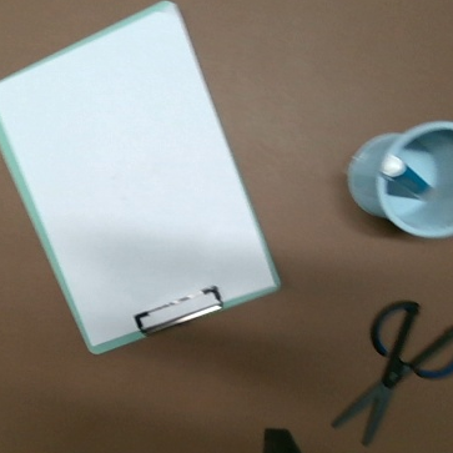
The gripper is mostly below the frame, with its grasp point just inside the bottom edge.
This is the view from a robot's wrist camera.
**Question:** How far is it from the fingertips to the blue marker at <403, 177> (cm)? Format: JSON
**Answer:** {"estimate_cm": 33.9}

